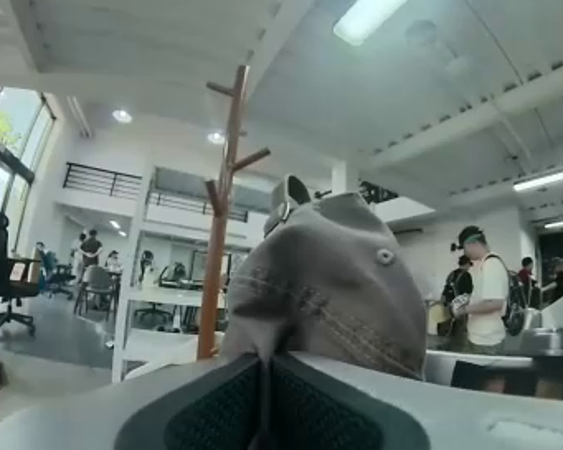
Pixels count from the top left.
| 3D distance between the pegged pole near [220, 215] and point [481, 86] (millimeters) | 2504 |
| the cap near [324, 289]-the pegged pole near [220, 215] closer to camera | cap |
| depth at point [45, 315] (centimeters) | 259.1 |
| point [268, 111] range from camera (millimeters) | 2423 |
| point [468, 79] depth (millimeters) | 1661 |
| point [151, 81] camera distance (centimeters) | 196.5 |
